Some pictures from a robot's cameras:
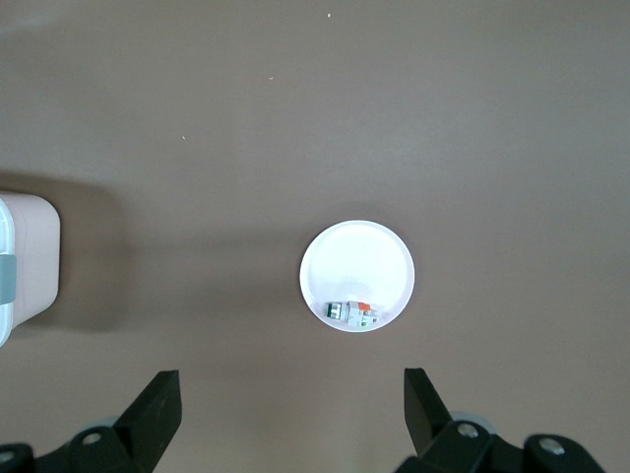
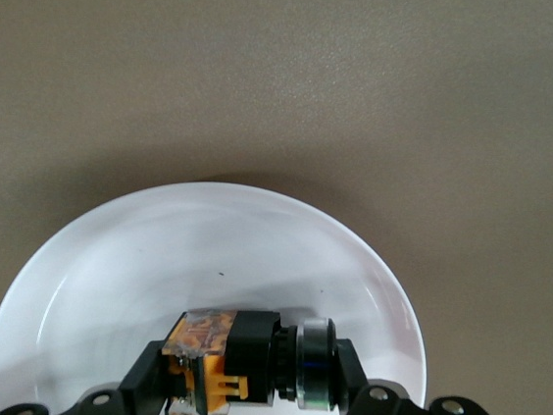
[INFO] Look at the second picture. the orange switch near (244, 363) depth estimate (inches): 5.4
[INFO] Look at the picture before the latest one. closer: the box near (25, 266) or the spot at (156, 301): box near (25, 266)
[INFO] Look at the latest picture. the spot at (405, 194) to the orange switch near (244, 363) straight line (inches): 3.8
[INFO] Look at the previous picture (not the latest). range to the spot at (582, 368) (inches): 25.5
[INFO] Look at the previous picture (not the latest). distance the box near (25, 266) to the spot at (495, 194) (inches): 28.0
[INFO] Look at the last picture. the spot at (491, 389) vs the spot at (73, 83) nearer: spot at (73, 83)
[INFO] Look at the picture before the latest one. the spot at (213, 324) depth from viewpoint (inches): 25.5
